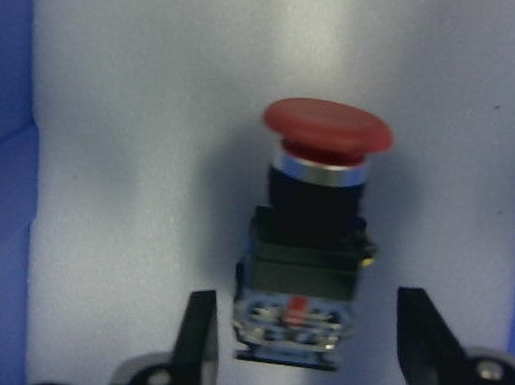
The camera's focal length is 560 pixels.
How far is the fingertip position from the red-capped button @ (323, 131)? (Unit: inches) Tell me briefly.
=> Measured from the fingertips, the red-capped button @ (323, 131) is 2 inches away.
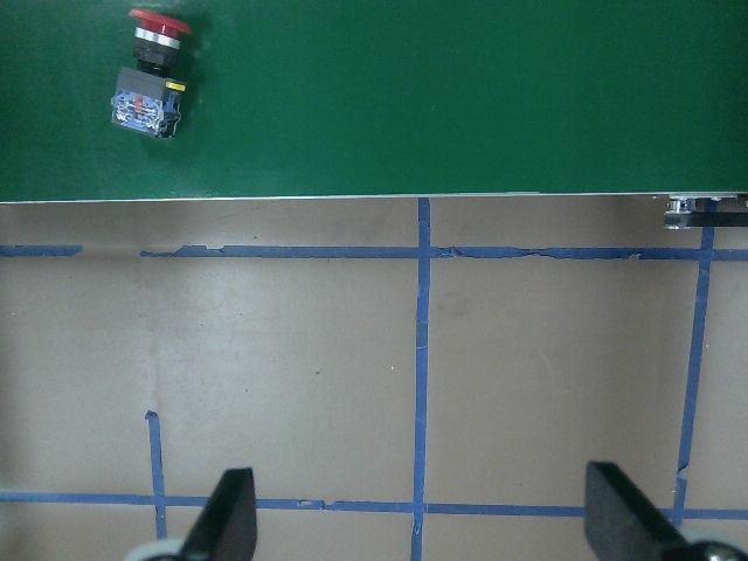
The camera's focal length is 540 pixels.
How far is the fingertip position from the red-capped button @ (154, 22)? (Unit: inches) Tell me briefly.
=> Measured from the fingertips, the red-capped button @ (154, 22) is 14 inches away.
